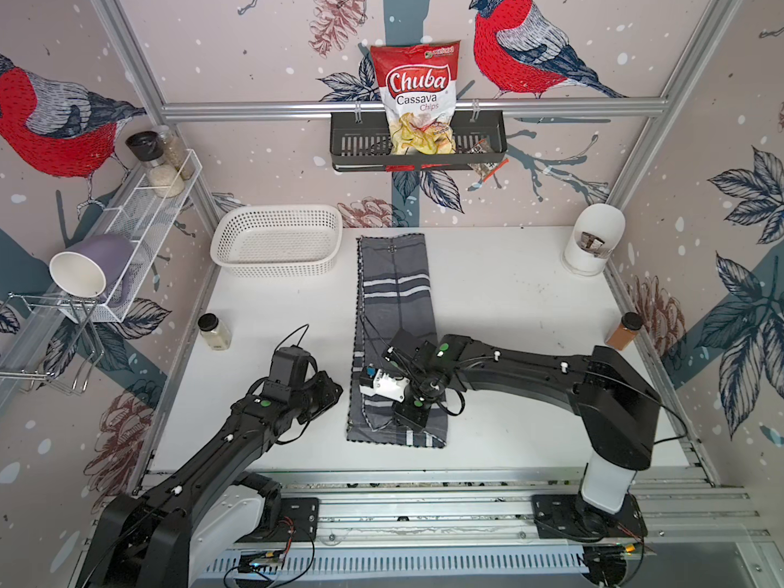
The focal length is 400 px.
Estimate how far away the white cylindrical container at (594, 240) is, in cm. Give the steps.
Endpoints: (579, 275), (609, 205)
True size ≈ 20.1 cm
Apparent size = √((609 - 579)² + (275 - 205)²) = 76 px
Distance from the camera = focal length × true size / apparent size = 400 × 20.1 / 76 = 105.8 cm
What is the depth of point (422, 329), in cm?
99.8
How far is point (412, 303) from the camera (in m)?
1.06
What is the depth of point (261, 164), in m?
1.10
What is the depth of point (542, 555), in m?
0.71
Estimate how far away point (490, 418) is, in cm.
87.1
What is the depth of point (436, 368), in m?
0.61
